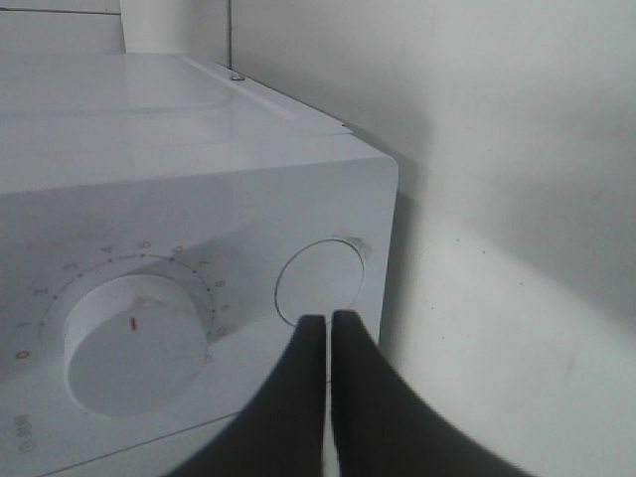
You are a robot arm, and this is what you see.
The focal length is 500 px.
Point to the round button, then give the depth in millimetres.

(x=320, y=279), 168 millimetres

